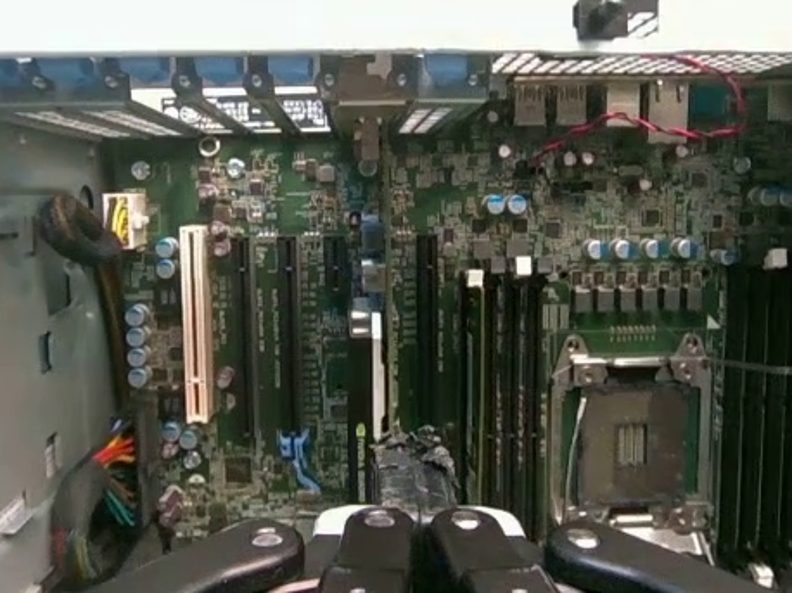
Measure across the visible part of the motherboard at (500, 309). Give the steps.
Physical size ≈ 27.8 cm
Edge pixels: (129, 311), (741, 309)
Size in pixels = √((741 − 129)² + (311 − 309)²) = 612 px
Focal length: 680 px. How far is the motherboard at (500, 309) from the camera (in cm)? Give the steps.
Distance from the camera = focal length × physical size ÷ size in pixels = 680 × 27.8 ÷ 612 = 30.9 cm
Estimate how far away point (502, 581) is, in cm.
9.0
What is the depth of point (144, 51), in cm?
15.2
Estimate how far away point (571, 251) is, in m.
0.309
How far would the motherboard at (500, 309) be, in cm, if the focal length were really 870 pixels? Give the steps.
Distance from the camera = focal length × physical size ÷ size in pixels = 870 × 27.8 ÷ 612 = 39.5 cm
